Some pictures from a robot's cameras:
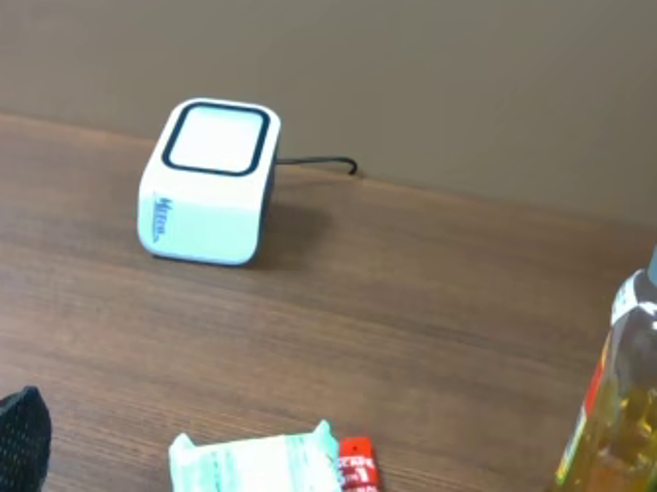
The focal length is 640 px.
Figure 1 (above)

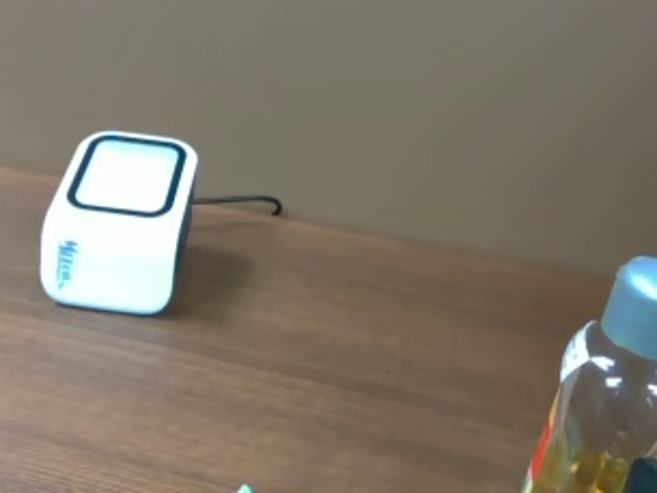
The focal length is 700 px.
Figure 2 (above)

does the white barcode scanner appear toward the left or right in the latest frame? left
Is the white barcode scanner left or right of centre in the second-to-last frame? left
